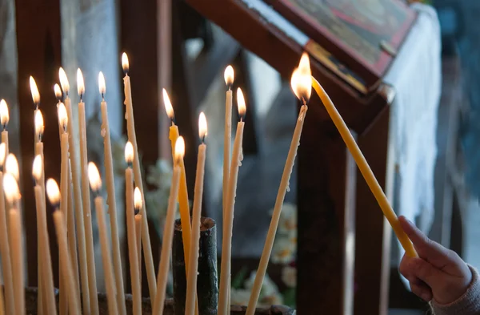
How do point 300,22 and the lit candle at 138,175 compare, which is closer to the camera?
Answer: Depth-wise, of point 300,22 and the lit candle at 138,175, the nearer is the lit candle at 138,175.
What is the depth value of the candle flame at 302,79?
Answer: As far as I can tell, the candle flame at 302,79 is 0.85 metres from the camera.
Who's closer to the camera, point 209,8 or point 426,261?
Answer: Of the two, point 209,8 and point 426,261, the one nearest the camera is point 426,261.
